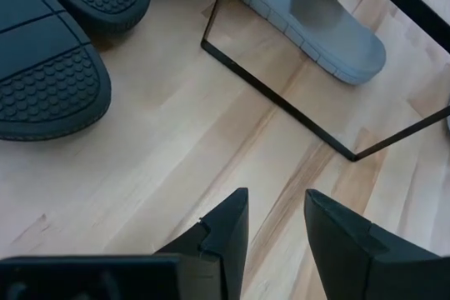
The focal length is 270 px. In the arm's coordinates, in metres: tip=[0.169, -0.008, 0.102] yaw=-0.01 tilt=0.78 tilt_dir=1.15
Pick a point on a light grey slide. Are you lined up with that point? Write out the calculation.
Light grey slide: pixel (316, 23)
Spot straight below the gripper: (213, 223)
Gap right in the image ≈ 0.098 m
Gap up in the image ≈ 0.214 m
Image right, in the arm's axes = (cos(yaw), sin(yaw)) = (cos(-0.01), sin(-0.01)) = (1.000, -0.010)
Image up, in the arm's axes = (-sin(yaw), cos(yaw)) = (0.010, 1.000)
Move = gap right × image right + gap up × image up = 0.098 × (1.000, -0.010) + 0.214 × (0.010, 1.000) = (0.100, 0.213) m
New position = tip + move = (0.169, -0.008) + (0.100, 0.213) = (0.269, 0.205) m
Distance to move = √(0.100² + 0.213²) = 0.235 m
Lined up (within 0.02 m)? 0.235 ≥ 0.02, so no
